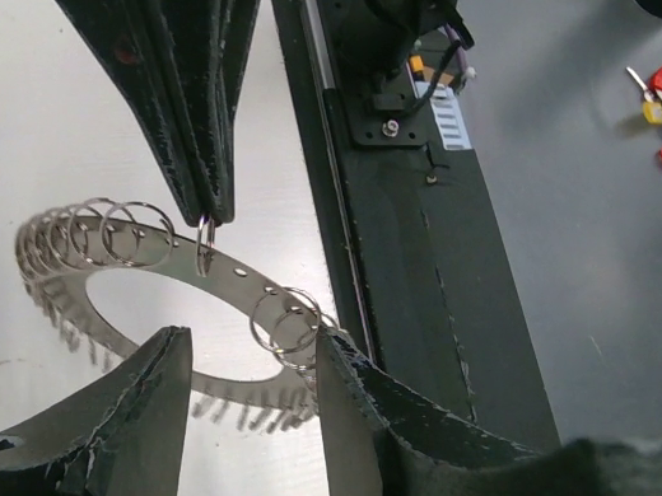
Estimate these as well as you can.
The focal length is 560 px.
- How far off is pixel (168, 436) from whoever took this picture?
- Looks like 109 mm.
- Guess how far pixel (148, 319) is from the lens.
- Somewhere near 359 mm.
- Looking at this photo, would you say pixel (189, 207) is nearer to the camera than pixel (257, 71)?
- Yes.
- Report the depth value at pixel (144, 352).
- Pixel (144, 352) sits about 115 mm away.
- whats closer to the camera pixel (558, 252) or pixel (399, 12)
- The closer one is pixel (399, 12).
- Give me the direct distance from pixel (399, 12) to pixel (189, 207).
- Close to 341 mm.
- How much distance lies between pixel (168, 436) and pixel (257, 71), point to point?
- Approximately 405 mm.
- What distance is there between pixel (558, 252) and pixel (148, 319)?
- Somewhere around 346 mm.
